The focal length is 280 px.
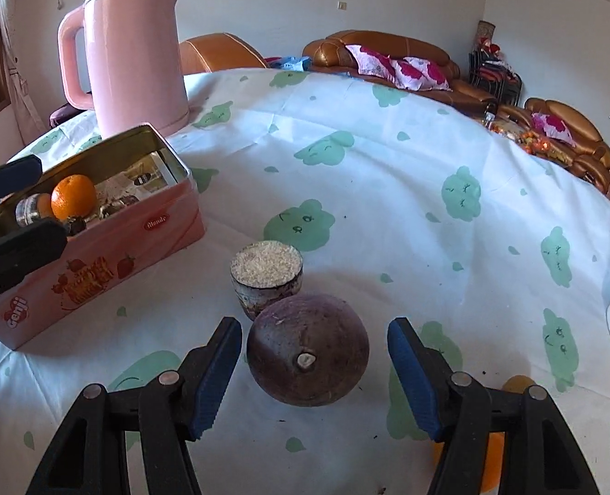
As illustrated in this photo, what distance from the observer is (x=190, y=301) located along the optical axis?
0.15m

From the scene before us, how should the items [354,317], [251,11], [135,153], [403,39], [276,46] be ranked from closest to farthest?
[354,317], [135,153], [251,11], [276,46], [403,39]

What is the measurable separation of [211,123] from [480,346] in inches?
14.59

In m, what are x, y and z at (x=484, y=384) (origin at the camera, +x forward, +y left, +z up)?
(0.120, -0.100, -0.077)

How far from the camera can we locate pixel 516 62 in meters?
2.39

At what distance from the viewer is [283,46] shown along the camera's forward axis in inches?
81.35

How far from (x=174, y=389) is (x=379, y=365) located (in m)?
0.10

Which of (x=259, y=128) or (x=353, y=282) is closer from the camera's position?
(x=353, y=282)

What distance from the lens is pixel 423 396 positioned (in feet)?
0.23

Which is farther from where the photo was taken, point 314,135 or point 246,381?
point 314,135

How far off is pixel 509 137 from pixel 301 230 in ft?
5.99

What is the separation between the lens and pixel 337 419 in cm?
11.2

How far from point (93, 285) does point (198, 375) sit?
12.6 cm

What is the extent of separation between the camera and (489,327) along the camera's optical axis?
0.477ft

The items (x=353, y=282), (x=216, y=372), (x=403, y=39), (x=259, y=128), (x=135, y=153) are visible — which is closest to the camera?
(x=216, y=372)

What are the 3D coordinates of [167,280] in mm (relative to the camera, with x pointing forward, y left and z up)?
(164, 87, -21)

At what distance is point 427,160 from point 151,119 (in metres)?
0.33

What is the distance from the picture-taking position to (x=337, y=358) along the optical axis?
0.10 m

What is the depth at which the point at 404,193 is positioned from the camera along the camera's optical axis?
231 mm

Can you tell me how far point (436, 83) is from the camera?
7.204ft

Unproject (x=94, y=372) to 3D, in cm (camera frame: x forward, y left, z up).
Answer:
(11.4, 11.9, -7.0)

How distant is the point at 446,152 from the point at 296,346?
0.833 ft
